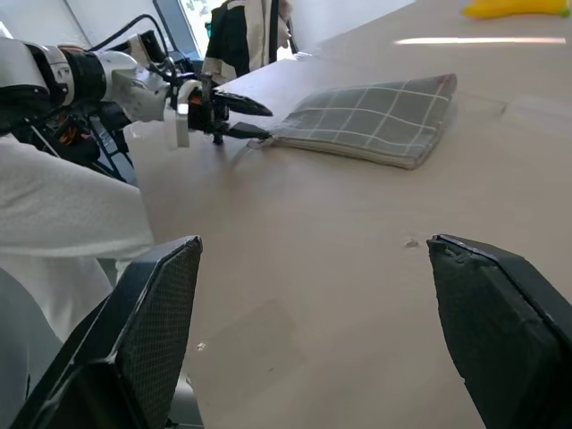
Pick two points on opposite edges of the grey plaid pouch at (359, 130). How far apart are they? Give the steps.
Real size ≈ 19.9 cm
Edges: (271, 142), (444, 119)
Size in the image = √((444 − 271)² + (142 − 119)²) = 175 px
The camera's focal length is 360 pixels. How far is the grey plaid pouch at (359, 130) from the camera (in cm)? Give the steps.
Depth = focal length × real size / size in the image = 360 × 19.9 / 175 = 40.9 cm
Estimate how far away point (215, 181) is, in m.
0.416
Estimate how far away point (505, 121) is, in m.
0.344
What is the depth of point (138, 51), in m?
0.441
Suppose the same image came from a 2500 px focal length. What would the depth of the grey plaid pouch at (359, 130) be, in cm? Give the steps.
Depth = focal length × real size / size in the image = 2500 × 19.9 / 175 = 284.3 cm
